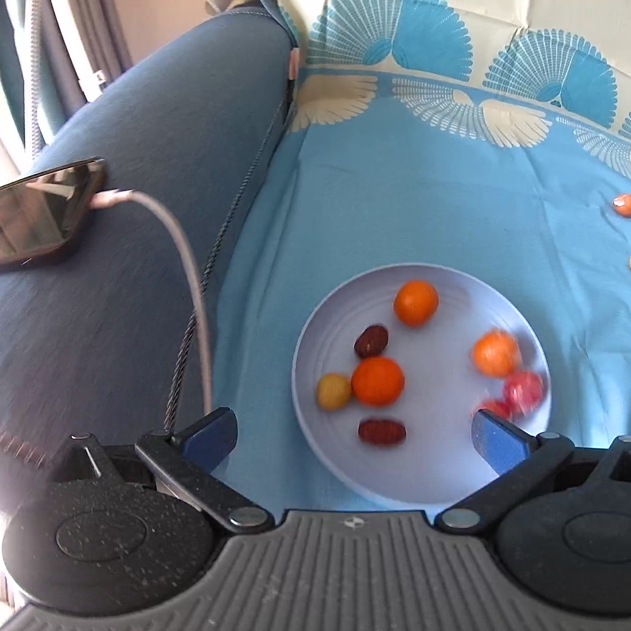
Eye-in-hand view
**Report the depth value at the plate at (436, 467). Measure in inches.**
About 9.6 in

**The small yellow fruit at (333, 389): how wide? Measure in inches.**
About 1.0 in

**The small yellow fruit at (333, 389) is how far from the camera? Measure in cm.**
About 25.3 cm

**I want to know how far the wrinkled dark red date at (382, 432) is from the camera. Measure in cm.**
About 24.3 cm

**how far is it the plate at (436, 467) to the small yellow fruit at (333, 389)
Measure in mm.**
About 94 mm

